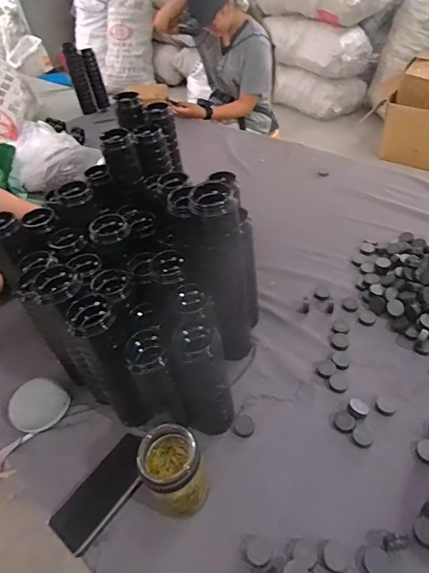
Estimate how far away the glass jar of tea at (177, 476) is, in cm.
54.4
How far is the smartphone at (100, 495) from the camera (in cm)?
58.5
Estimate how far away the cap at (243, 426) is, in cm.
65.0
